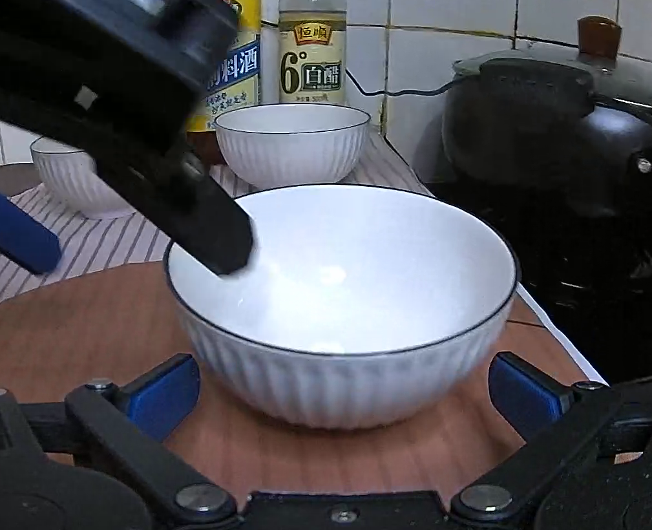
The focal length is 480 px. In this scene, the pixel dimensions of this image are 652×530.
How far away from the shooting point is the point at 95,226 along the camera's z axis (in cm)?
31.6

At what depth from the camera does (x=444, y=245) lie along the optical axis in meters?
0.18

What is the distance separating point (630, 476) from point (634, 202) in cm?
26.3

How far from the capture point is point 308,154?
1.027 ft

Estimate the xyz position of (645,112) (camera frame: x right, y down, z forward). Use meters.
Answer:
(0.195, -0.092, 0.235)

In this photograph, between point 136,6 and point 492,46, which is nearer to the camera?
point 136,6

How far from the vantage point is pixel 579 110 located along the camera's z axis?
10.03 inches

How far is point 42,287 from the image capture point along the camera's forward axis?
240 millimetres

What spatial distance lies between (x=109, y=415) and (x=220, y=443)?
0.276 ft

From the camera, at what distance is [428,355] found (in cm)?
11.4

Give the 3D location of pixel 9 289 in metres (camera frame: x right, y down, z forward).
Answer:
(-0.187, 0.016, 0.238)

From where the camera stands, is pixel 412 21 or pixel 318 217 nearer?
pixel 318 217

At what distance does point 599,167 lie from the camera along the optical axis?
0.852 ft

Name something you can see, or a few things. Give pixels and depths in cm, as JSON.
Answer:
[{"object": "white ribbed bowl", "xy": [344, 293], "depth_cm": 19.7}]

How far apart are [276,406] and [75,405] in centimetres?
6.4

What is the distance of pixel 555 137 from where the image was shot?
27.2 centimetres

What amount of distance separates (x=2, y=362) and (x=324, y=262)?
6.23 inches

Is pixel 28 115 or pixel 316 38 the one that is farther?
pixel 316 38
